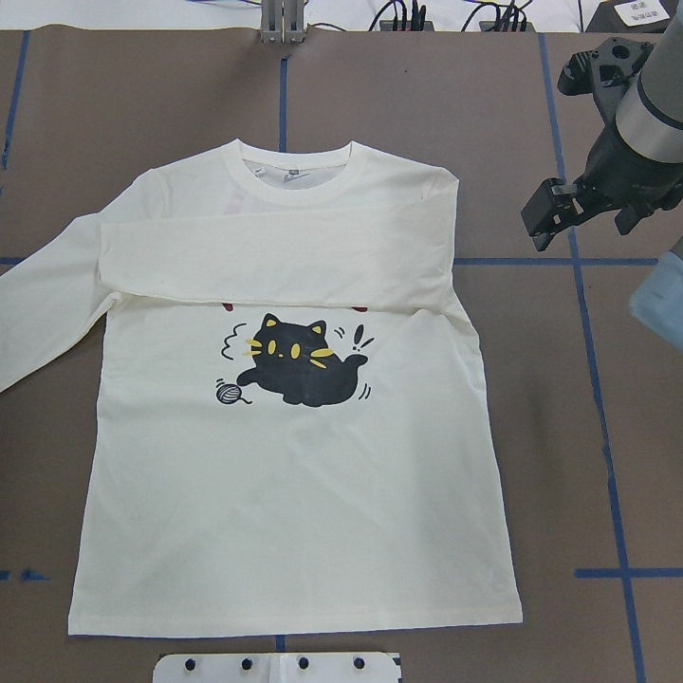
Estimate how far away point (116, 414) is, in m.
0.818
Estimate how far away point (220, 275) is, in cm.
89.0
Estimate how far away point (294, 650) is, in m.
0.722
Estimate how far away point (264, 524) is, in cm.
77.3
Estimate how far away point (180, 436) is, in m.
0.810
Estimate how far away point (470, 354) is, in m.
0.852
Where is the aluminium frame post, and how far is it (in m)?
(282, 22), 0.993 m
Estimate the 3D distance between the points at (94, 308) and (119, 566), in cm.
32.0
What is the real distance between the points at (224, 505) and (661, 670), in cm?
51.8
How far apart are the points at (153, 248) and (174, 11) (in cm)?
55.8
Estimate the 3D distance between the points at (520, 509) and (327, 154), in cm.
54.5
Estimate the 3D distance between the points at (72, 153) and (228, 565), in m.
0.613
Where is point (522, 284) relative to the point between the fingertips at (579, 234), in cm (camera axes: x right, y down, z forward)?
0.7, 3.5, 19.8
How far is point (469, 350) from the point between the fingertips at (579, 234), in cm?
21.4
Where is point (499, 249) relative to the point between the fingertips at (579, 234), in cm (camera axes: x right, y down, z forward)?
-1.9, -1.5, 21.4
